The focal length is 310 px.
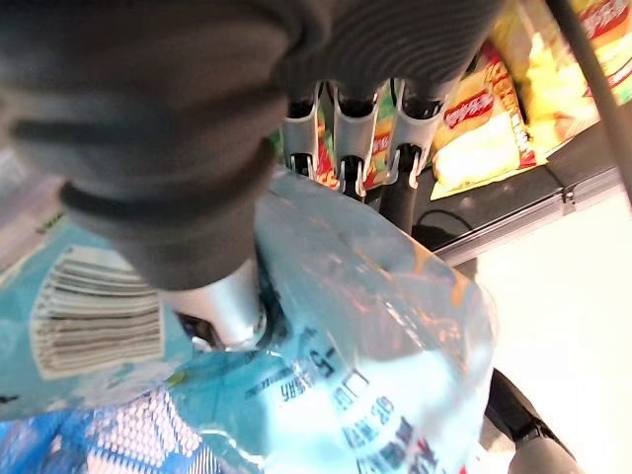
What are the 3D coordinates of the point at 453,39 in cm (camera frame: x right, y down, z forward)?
(3.2, -4.5, 6.6)

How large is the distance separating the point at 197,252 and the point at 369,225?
0.06 m

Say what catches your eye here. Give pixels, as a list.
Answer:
- bag (365,326)

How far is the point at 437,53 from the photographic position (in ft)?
0.23

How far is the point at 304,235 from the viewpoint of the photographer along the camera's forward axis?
9.3 centimetres

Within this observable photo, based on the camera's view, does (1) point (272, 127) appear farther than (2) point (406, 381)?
No

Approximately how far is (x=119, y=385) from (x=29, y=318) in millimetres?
31

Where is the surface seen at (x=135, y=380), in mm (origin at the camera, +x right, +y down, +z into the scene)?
(-50, 39, 95)

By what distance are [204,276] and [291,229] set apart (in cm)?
3.4

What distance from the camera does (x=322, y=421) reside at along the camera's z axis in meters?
0.08

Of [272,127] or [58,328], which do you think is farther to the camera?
[58,328]

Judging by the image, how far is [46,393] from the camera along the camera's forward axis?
9.0 centimetres

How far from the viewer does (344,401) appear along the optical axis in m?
0.08

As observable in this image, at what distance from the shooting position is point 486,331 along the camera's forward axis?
0.10 metres

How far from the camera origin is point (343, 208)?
0.11 metres

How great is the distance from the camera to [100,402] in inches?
3.83

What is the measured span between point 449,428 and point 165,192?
0.305 feet

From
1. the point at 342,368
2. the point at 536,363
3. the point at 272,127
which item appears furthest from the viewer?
the point at 536,363
